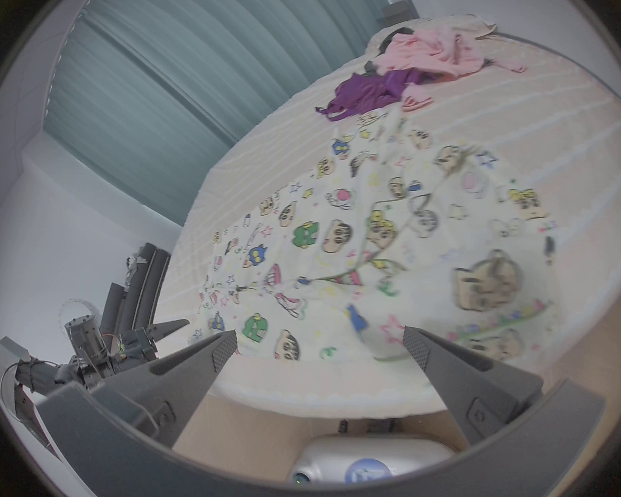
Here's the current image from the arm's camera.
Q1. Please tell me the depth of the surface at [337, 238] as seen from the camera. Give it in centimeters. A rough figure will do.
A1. I'd say 24 centimeters.

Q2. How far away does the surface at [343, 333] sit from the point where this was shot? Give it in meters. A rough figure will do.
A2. Its depth is about 0.17 meters.

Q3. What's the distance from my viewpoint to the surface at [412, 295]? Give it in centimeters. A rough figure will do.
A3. 15 centimeters, roughly.

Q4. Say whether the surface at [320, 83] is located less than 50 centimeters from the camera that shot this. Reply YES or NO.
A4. NO

